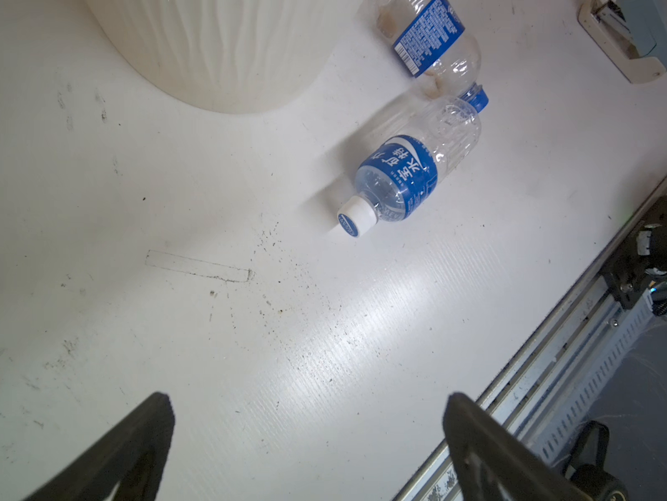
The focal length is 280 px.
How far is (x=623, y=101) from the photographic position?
1.530ft

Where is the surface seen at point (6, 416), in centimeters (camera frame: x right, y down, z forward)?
(-23.3, 11.0, 17.8)

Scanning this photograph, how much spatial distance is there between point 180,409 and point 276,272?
13.2cm

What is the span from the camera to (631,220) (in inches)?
18.07

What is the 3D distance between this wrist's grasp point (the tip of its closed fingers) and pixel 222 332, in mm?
167

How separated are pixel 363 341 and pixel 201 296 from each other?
0.160 m

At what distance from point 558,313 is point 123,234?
49.7cm

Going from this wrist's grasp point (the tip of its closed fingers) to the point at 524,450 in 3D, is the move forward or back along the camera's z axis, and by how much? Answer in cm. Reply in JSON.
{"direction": "back", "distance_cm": 2.2}

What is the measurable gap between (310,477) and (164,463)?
0.720 ft

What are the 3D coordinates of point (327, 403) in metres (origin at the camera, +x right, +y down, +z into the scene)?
(-0.007, 0.136, 0.268)

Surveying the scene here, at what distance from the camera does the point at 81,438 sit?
19.4cm

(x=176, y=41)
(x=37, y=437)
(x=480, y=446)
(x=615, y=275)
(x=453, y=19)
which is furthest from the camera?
(x=615, y=275)

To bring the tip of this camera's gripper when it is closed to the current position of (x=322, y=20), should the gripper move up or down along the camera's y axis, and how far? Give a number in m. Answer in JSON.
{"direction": "up", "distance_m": 0.180}

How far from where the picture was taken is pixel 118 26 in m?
0.173

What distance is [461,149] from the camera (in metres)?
0.268

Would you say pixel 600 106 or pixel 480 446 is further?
pixel 600 106

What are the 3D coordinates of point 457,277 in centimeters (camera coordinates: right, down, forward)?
(13.9, 2.9, 33.3)

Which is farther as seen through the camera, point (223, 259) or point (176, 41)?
point (223, 259)

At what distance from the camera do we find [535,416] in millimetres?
357

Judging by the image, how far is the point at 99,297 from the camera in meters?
0.202

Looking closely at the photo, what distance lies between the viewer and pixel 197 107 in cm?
23.3

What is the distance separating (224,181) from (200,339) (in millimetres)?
130

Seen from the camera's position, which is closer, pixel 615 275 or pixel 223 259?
pixel 223 259

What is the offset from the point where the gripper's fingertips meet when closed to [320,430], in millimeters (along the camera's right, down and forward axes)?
(-5, 109, 169)

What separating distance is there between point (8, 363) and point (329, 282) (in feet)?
0.821

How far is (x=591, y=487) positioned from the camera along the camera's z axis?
353 millimetres

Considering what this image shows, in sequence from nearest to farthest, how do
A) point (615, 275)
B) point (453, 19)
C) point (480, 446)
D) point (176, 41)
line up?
point (480, 446), point (176, 41), point (453, 19), point (615, 275)
